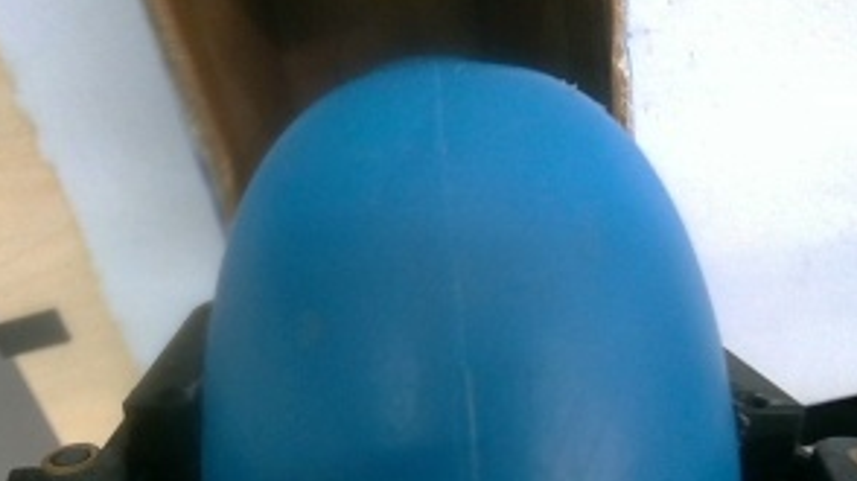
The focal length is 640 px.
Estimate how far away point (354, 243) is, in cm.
7.2
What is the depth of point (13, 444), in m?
1.295
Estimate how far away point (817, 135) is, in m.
0.297
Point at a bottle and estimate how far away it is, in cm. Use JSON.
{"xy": [464, 392], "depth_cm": 6.5}
